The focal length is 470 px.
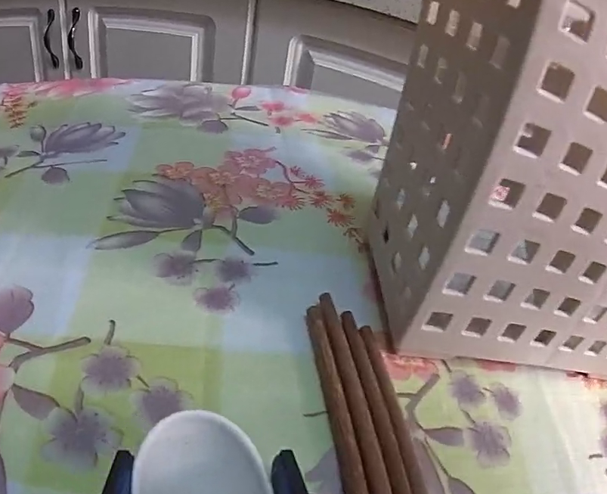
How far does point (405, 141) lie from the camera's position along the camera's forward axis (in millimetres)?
179

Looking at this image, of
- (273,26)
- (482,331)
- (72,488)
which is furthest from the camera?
(273,26)

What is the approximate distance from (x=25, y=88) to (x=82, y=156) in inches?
6.05

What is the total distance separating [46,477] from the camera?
10.6cm

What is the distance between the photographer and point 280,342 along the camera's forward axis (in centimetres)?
16.6

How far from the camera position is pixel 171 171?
0.799ft

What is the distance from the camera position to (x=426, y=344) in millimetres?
166

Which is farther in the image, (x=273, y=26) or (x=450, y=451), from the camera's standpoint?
(x=273, y=26)

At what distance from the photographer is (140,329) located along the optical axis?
0.16 metres

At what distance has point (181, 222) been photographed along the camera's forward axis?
0.21 metres

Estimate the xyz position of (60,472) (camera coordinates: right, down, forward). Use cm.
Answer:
(-6.9, 6.3, 10.9)

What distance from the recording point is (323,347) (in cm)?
16.2

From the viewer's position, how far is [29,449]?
4.38 inches

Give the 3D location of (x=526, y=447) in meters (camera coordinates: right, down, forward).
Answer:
(0.089, 0.069, 0.153)

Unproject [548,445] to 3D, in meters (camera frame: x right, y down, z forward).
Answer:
(0.102, 0.070, 0.156)

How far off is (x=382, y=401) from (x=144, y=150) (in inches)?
7.58

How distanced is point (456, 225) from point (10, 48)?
40.75 inches

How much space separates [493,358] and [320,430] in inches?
3.20

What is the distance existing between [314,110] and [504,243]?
24.2cm

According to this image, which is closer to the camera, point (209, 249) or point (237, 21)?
point (209, 249)

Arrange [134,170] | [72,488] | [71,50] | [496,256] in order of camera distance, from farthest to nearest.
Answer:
[71,50] → [134,170] → [496,256] → [72,488]

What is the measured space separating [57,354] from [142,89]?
10.03 inches

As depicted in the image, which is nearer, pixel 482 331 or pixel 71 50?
pixel 482 331
